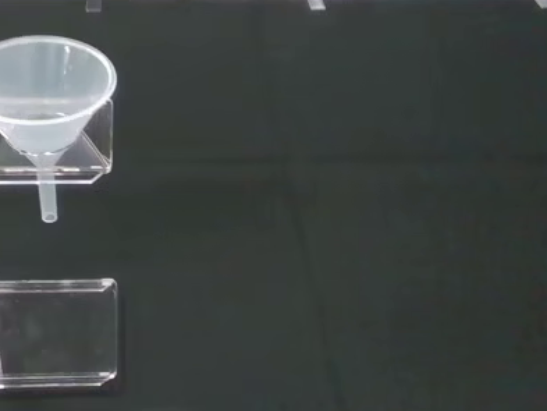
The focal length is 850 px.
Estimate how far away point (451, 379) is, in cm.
61.7
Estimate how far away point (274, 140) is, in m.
0.828
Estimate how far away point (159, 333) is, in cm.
63.9
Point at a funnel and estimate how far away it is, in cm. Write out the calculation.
Pixel: (36, 88)
Opposite edges: (8, 142), (114, 72)
Span in pixels = √((114 - 8)² + (142 - 72)²) = 127 px
True span ≈ 7.3 cm
Depth = focal length · true span / span in pixels = 850 · 7.3 / 127 = 48.9 cm
